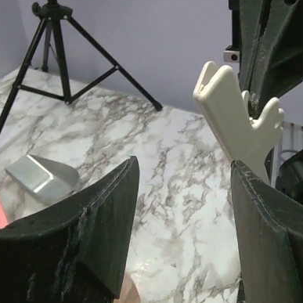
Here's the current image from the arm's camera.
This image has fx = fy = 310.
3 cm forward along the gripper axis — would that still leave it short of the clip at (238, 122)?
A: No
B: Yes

A

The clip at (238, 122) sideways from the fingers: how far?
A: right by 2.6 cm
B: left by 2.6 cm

A

